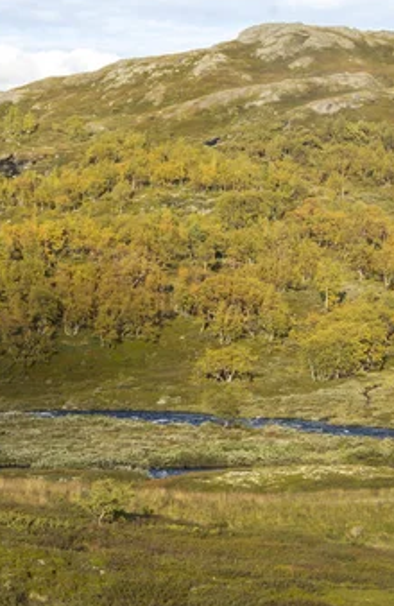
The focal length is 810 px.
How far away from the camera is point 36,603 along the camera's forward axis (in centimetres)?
2703

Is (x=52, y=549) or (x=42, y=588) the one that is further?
(x=52, y=549)

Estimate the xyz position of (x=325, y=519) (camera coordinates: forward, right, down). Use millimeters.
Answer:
(55578, 8805, 14952)

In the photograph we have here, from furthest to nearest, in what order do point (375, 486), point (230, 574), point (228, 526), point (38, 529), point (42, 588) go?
point (375, 486)
point (228, 526)
point (38, 529)
point (230, 574)
point (42, 588)

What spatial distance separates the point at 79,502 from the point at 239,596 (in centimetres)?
2564

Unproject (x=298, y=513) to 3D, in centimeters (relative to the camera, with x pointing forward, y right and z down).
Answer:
(5701, 714, 1496)

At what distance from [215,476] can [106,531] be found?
106 feet

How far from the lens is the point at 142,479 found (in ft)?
248

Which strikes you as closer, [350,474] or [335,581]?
[335,581]

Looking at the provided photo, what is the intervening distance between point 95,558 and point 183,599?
6.27 metres

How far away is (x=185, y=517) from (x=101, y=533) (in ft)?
41.4

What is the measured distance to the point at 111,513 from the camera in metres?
50.3

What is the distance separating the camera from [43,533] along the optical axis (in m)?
42.0

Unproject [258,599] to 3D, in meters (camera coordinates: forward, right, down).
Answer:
(31.24, 2.40, 11.56)

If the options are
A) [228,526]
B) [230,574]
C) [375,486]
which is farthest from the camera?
[375,486]

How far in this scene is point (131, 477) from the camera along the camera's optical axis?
254 feet

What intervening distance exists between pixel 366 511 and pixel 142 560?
25011mm

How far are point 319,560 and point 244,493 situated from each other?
78.8 feet

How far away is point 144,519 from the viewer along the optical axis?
174ft

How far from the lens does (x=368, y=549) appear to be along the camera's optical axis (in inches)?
1833

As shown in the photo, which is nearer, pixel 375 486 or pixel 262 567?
pixel 262 567

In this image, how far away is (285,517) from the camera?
56.2 m

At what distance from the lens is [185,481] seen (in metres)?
72.7
